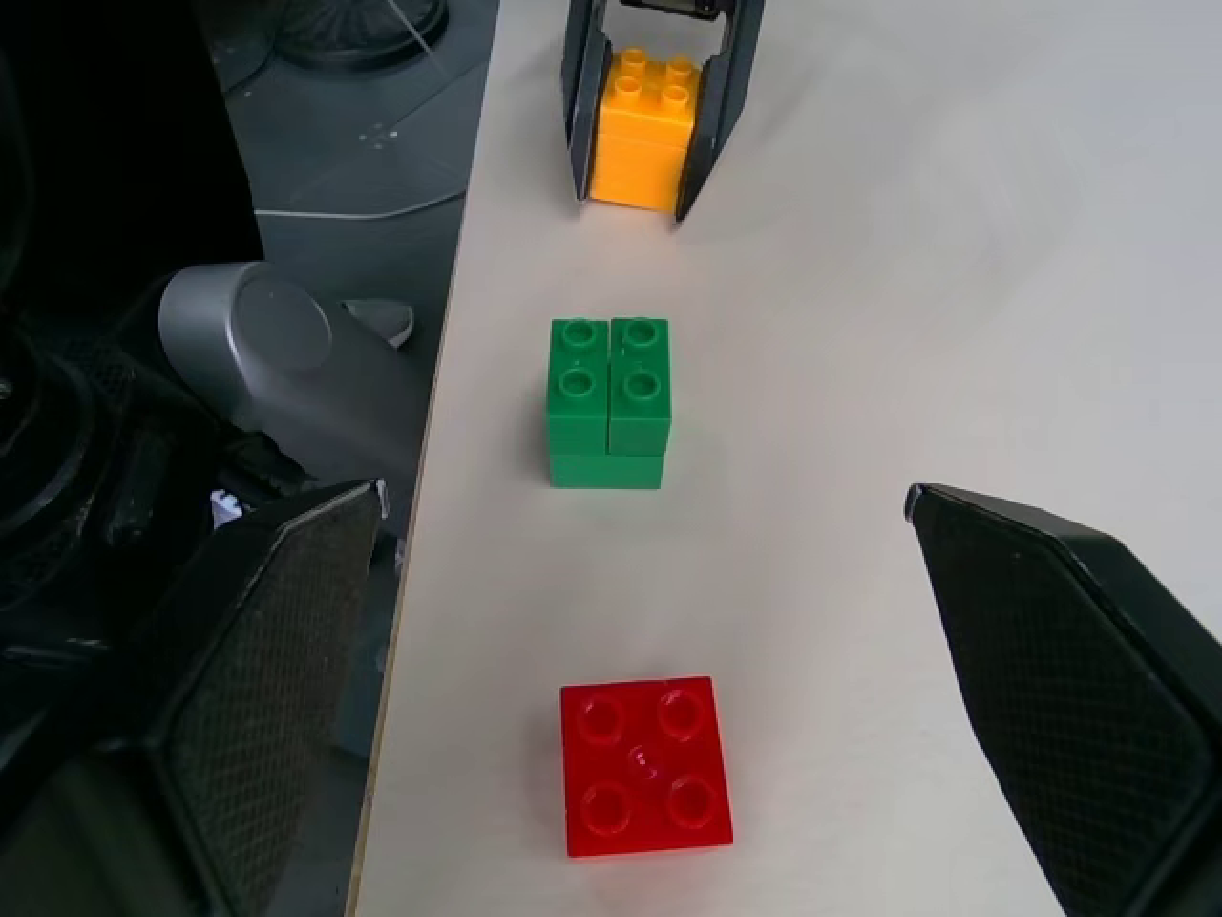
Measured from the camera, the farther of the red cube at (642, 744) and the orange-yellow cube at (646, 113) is the orange-yellow cube.
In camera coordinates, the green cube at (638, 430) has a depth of 8 inches.
